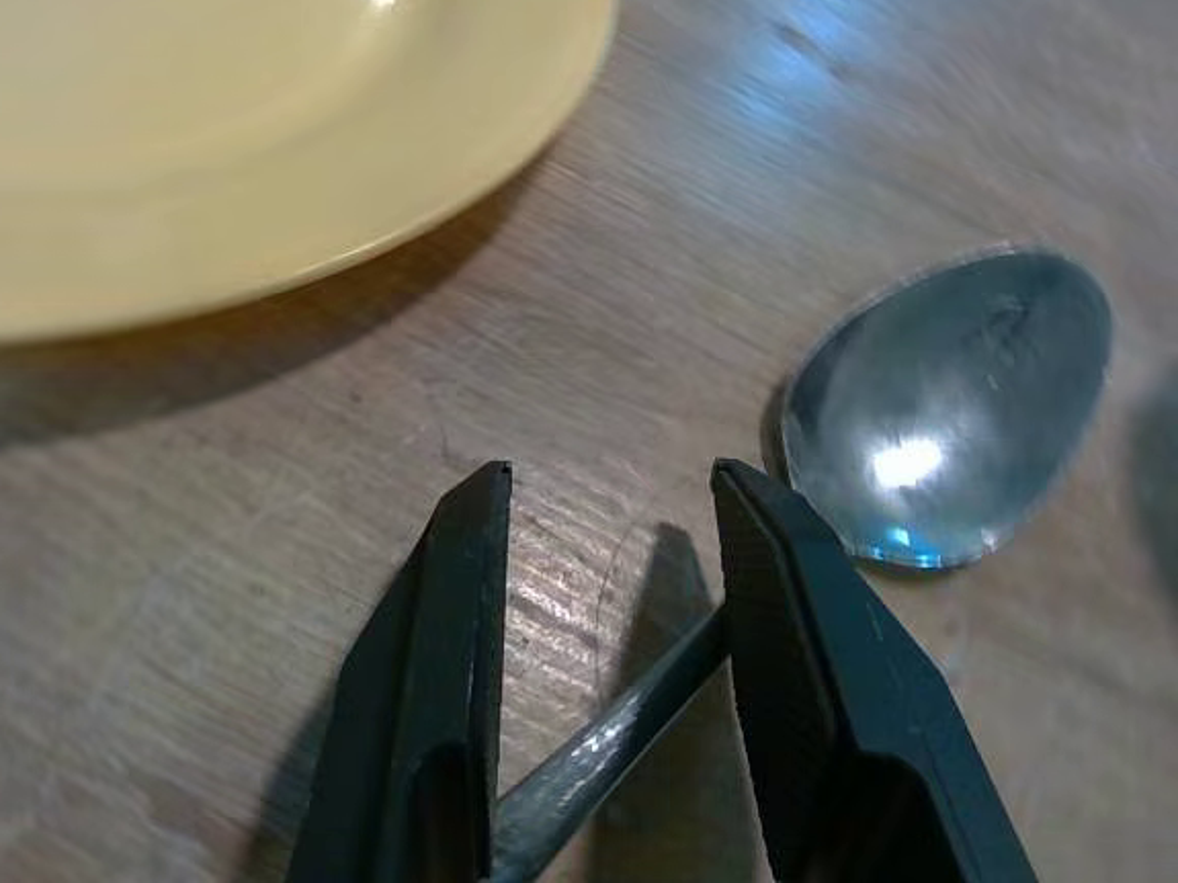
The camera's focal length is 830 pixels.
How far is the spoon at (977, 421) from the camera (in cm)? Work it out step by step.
Real size ≈ 3.6 cm
Endpoints: (865, 306), (1045, 490)
Apparent size = sqrt((1045 - 865)^2 + (490 - 306)^2) = 257 px
Distance from the camera = focal length * real size / apparent size = 830 * 3.6 / 257 = 11.6 cm
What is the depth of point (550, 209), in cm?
13.2
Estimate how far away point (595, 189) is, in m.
0.135
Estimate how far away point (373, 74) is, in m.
0.129
